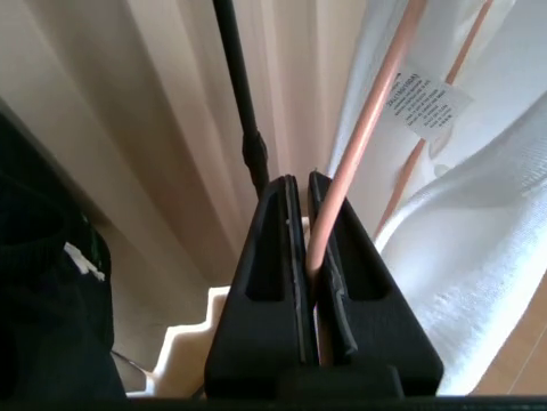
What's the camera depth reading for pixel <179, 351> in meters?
In this image, the depth of pixel <179, 351> is roughly 1.147 metres.

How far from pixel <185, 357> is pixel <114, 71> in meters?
Measured in 3D, the distance from pixel <114, 71> to pixel <185, 357> is 0.875 metres.

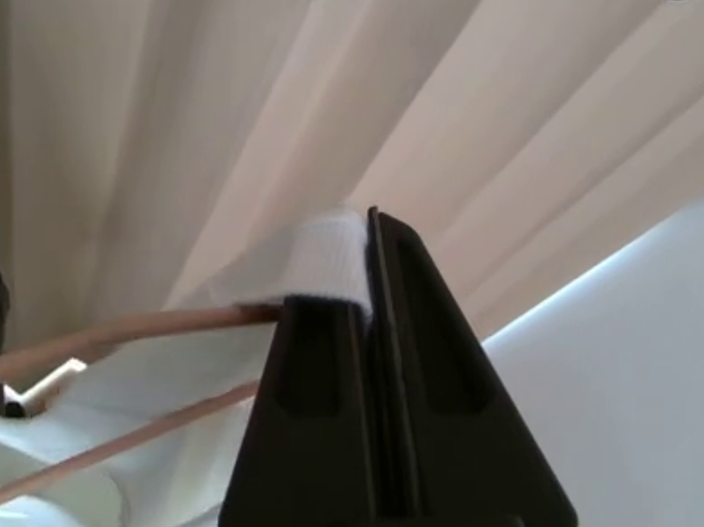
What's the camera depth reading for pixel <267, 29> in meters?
In this image, the depth of pixel <267, 29> is roughly 0.531 metres.

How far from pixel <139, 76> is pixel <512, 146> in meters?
Measured in 3D, the distance from pixel <512, 146> to pixel <139, 76> is 0.436 metres.

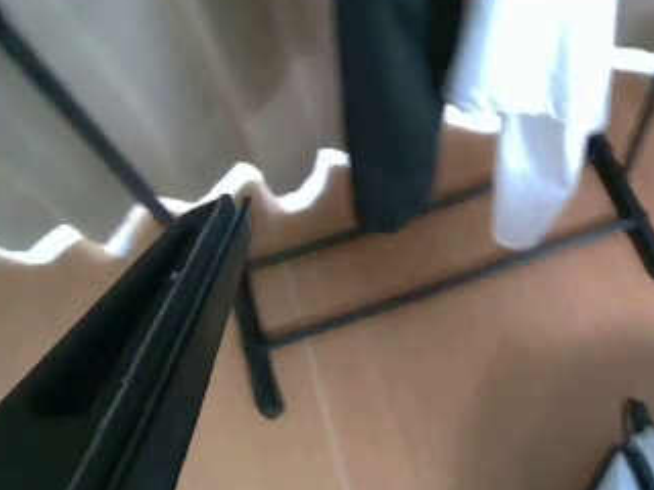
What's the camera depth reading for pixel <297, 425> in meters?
In this image, the depth of pixel <297, 425> is roughly 1.183 metres.

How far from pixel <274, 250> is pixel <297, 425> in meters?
Measured in 3D, the distance from pixel <297, 425> to pixel <274, 250> is 0.356 metres.

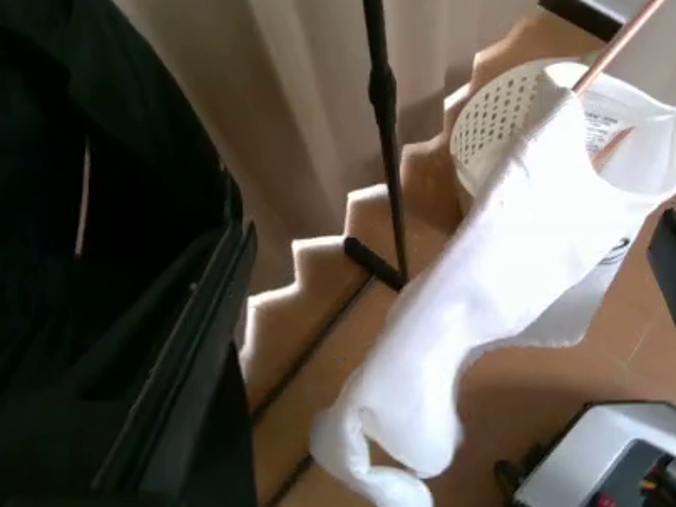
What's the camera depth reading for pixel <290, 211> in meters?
In this image, the depth of pixel <290, 211> is roughly 1.216 metres.

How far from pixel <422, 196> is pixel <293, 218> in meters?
Measured in 3D, the distance from pixel <293, 218> to pixel <422, 196> is 0.402 metres.

